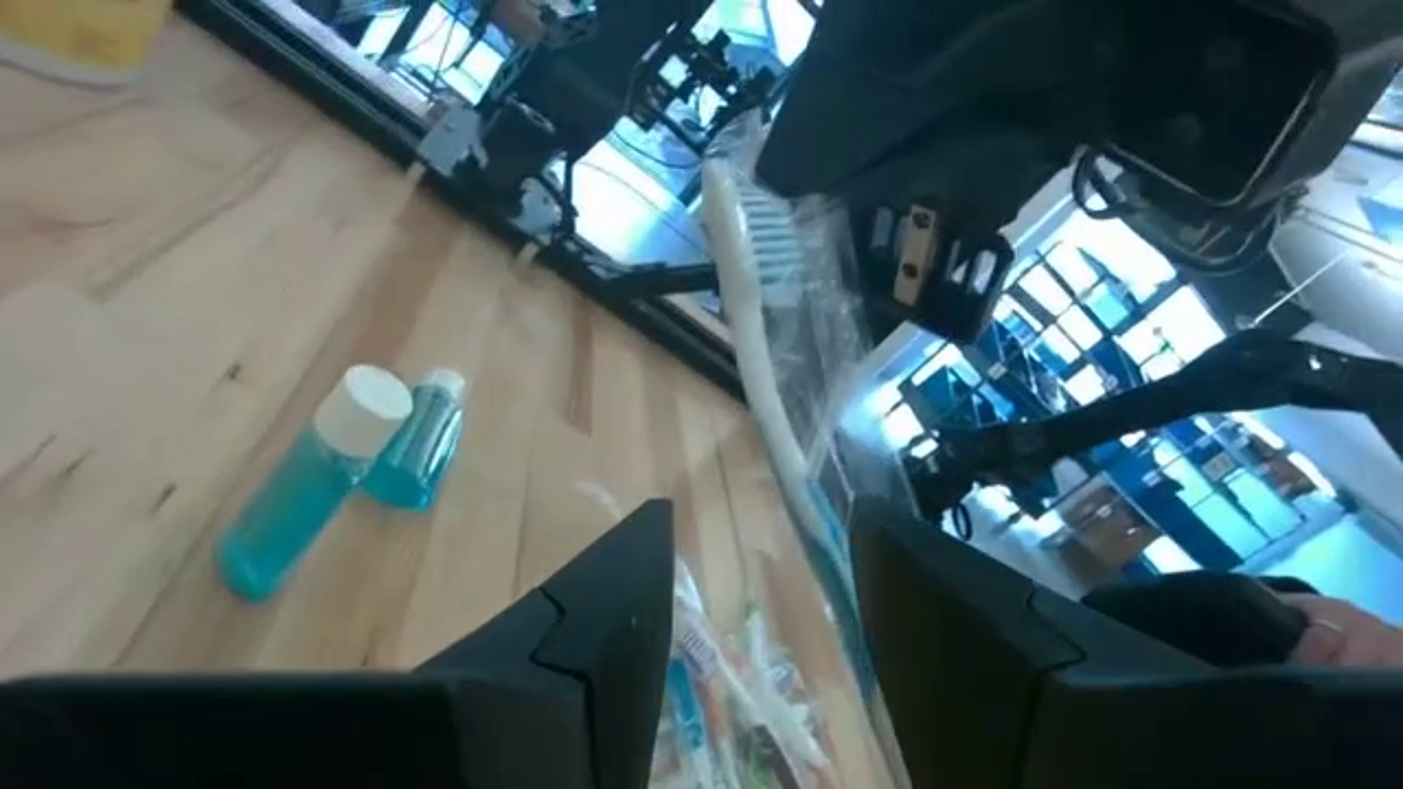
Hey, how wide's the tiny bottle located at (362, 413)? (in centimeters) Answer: 2.2 cm
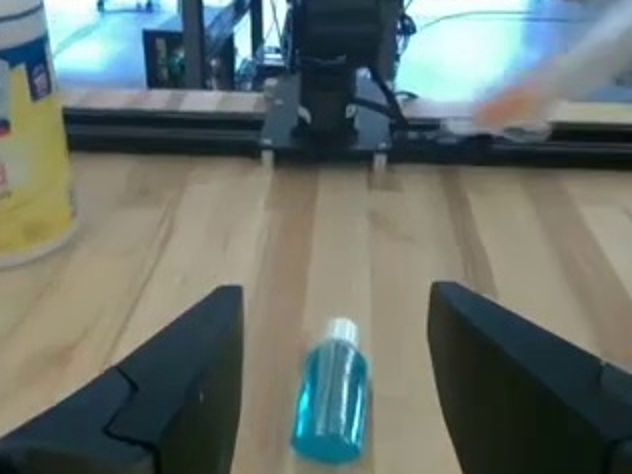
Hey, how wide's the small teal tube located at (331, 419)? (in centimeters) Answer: 3.5 cm
